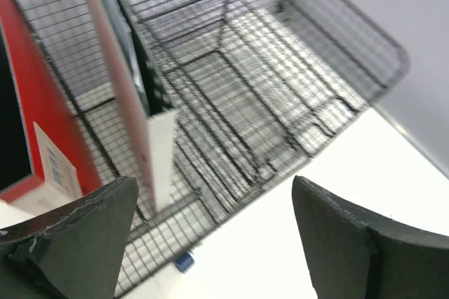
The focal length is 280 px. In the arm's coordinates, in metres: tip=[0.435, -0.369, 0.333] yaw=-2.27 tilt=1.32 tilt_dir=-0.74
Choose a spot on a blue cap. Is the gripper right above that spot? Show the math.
Blue cap: at (184, 261)
Where the gripper would land: (180, 246)
Offset right in the image ~ 0.005 m
Offset up in the image ~ -0.023 m
Image right, in the arm's axes = (cos(yaw), sin(yaw)) = (cos(-2.27), sin(-2.27)) = (-0.644, -0.765)
Image up, in the arm's axes = (-sin(yaw), cos(yaw)) = (0.765, -0.644)
Move = offset right * image right + offset up * image up = 0.005 * (-0.644, -0.765) + (-0.023) * (0.765, -0.644) = (-0.021, 0.011) m
Goal = tip + move = (0.435, -0.369) + (-0.021, 0.011) = (0.414, -0.358) m
Distance to move = sqrt((-0.021)**2 + 0.011**2) = 0.024 m
Lined up (within 0.02 m)? 0.024 >= 0.02, so no
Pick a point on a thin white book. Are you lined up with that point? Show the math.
Thin white book: at (155, 145)
Where the gripper would land: (180, 246)
Offset right in the image ~ -0.033 m
Offset up in the image ~ 0.032 m
Image right, in the arm's axes = (cos(yaw), sin(yaw)) = (cos(-2.27), sin(-2.27)) = (-0.644, -0.765)
Image up, in the arm's axes = (-sin(yaw), cos(yaw)) = (0.765, -0.644)
Move = offset right * image right + offset up * image up = -0.033 * (-0.644, -0.765) + 0.032 * (0.765, -0.644) = (0.046, 0.005) m
Goal = tip + move = (0.435, -0.369) + (0.046, 0.005) = (0.481, -0.364) m
Distance to move = sqrt(0.046**2 + 0.005**2) = 0.046 m
Lined up (within 0.02 m)? 0.046 >= 0.02, so no
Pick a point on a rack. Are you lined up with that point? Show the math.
Rack: at (248, 107)
Where the gripper would land: (180, 246)
Offset right in the image ~ 0.115 m
Offset up in the image ~ 0.259 m
Image right, in the arm's axes = (cos(yaw), sin(yaw)) = (cos(-2.27), sin(-2.27)) = (-0.644, -0.765)
Image up, in the arm's axes = (-sin(yaw), cos(yaw)) = (0.765, -0.644)
Move = offset right * image right + offset up * image up = 0.115 * (-0.644, -0.765) + 0.259 * (0.765, -0.644) = (0.124, -0.255) m
Goal = tip + move = (0.435, -0.369) + (0.124, -0.255) = (0.559, -0.624) m
Distance to move = sqrt(0.124**2 + (-0.255)**2) = 0.284 m
Lined up (within 0.02 m)? 0.284 >= 0.02, so no
